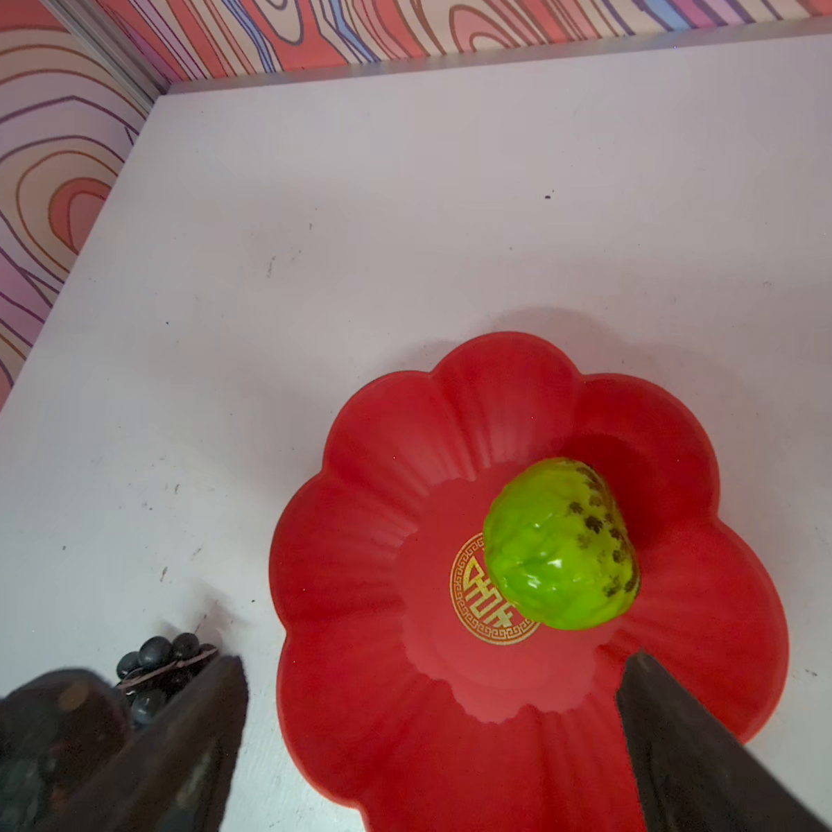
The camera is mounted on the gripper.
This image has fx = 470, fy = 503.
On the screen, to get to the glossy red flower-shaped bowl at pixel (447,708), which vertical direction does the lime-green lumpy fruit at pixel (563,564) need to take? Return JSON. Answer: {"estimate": "down"}
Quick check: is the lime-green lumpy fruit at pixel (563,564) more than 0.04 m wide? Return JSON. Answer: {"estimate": true}
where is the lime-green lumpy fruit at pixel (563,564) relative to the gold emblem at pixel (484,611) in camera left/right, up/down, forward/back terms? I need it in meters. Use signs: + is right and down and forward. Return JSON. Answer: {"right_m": 0.026, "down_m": -0.048, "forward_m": -0.075}
